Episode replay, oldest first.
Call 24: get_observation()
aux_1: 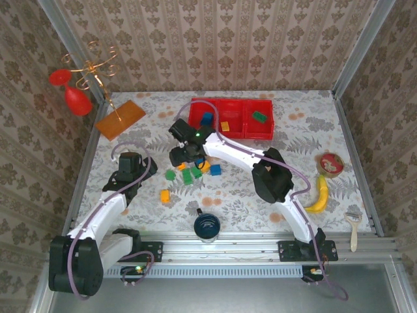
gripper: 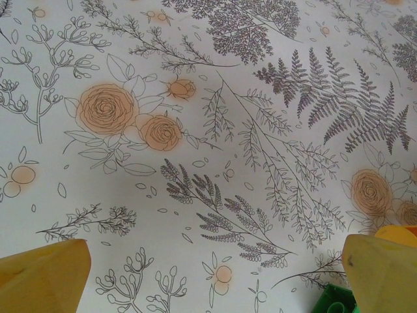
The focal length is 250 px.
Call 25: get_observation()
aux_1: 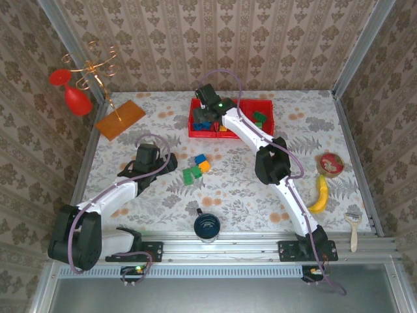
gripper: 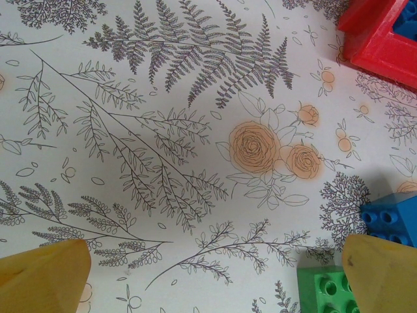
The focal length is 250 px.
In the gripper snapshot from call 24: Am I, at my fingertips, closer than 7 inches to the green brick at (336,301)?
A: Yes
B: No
A: Yes

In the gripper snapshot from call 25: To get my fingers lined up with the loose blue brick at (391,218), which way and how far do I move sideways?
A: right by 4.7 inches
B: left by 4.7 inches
A: right by 4.7 inches

